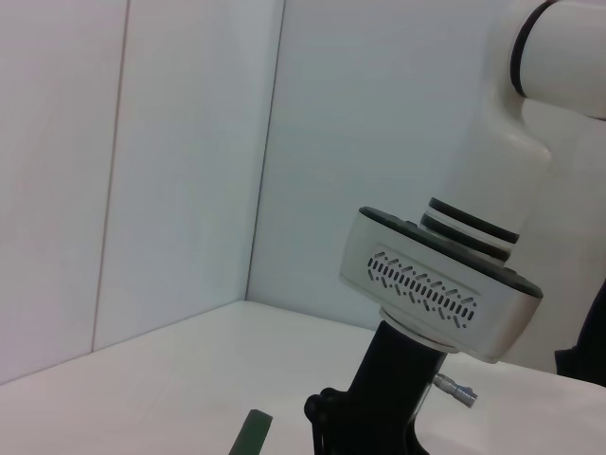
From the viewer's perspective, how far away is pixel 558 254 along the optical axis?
125.7 cm

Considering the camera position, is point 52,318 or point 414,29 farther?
point 414,29

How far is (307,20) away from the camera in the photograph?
38.95 inches

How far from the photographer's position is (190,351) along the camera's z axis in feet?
2.43

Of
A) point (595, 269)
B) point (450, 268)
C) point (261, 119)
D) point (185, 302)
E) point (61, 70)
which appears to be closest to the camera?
point (450, 268)

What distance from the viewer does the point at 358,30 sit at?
959 millimetres

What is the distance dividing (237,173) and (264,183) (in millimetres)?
95

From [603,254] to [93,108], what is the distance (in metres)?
1.06

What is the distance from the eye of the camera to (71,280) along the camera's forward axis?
0.63 meters

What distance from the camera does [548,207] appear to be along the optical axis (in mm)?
1244

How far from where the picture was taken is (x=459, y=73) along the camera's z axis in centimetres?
90.6

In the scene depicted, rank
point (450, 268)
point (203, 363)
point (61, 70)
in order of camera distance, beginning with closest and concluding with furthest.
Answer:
1. point (450, 268)
2. point (61, 70)
3. point (203, 363)

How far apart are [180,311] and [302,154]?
0.35 metres

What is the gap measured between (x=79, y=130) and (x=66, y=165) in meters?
0.04

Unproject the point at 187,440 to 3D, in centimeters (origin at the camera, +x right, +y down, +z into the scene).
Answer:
(-9.7, 18.5, 51.2)

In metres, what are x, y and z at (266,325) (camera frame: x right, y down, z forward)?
(-0.048, 0.150, 0.907)

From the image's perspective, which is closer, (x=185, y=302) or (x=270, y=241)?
(x=185, y=302)

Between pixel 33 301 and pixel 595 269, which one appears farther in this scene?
pixel 595 269

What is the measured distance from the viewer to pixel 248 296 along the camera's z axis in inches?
41.42

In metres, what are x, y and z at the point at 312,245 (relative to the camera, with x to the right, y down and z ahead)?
(0.028, 0.028, 1.010)

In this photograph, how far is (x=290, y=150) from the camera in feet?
3.34

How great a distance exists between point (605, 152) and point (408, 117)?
51.7 cm

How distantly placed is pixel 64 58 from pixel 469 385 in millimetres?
617
